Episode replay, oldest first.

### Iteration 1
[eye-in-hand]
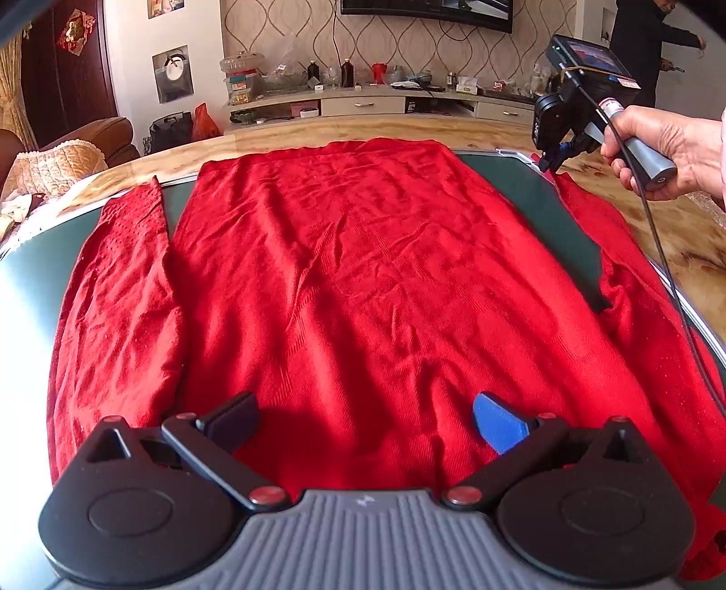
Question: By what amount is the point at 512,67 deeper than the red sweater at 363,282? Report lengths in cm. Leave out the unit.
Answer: 154.1


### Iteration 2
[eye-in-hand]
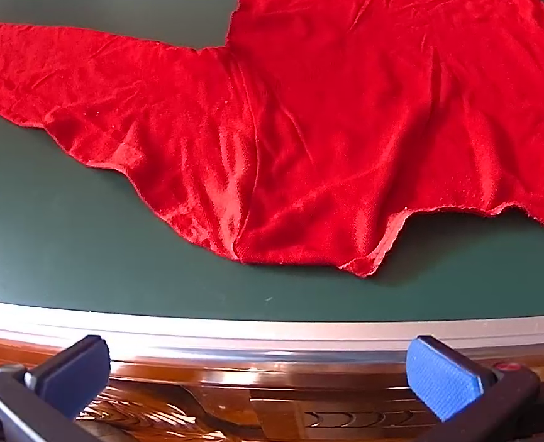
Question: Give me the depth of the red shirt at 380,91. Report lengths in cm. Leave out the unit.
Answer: 32.1

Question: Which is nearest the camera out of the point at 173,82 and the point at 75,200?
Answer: point at 75,200

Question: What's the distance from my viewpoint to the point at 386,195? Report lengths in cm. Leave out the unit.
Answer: 26.3

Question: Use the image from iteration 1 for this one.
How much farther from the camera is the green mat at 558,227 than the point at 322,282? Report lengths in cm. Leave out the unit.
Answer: 6.9

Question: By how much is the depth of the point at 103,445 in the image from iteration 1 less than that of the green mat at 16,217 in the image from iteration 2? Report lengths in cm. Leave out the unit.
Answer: 21.2

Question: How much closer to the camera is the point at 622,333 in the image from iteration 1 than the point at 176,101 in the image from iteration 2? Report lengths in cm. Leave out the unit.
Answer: 15.0

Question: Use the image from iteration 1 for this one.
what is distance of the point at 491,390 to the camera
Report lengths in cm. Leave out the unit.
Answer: 15.9

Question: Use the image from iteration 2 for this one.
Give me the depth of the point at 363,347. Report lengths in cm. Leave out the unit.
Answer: 21.8

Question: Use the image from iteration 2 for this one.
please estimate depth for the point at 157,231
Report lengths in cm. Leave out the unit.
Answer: 26.5

